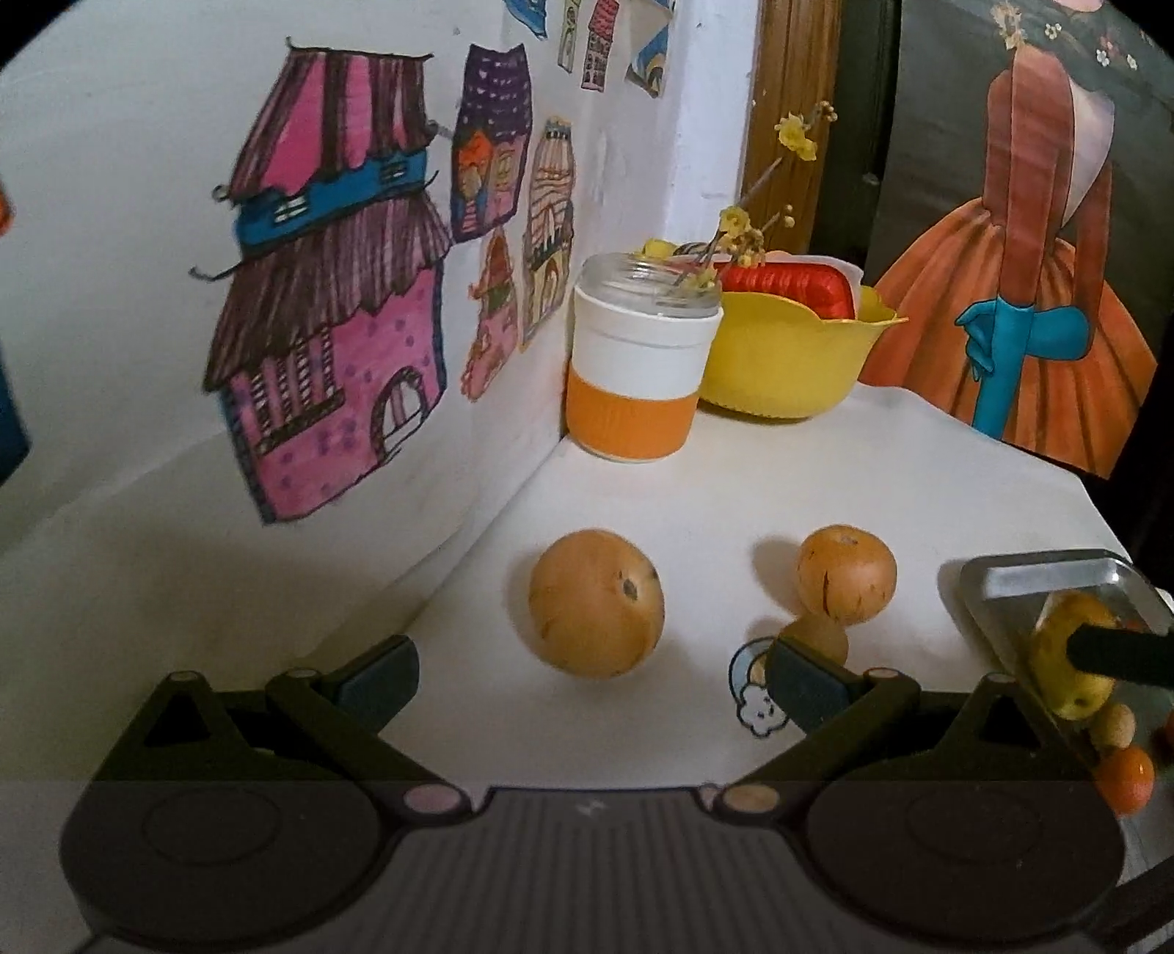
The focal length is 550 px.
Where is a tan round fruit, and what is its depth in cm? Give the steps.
Position in the image: (596, 597)
Opposite edges: (596, 529), (596, 678)
Apparent size = 678 - 529 = 149 px
Real size: about 5.0 cm
Distance = focal length * real size / apparent size = 550 * 5.0 / 149 = 18.5 cm
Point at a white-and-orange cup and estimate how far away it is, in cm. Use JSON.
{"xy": [646, 329], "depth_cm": 26.6}
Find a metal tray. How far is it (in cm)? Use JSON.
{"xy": [1004, 591], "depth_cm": 24.2}
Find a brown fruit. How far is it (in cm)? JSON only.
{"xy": [829, 630], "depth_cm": 19.0}
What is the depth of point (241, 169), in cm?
7.1
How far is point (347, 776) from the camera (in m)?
0.065
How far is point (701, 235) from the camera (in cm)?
48.7
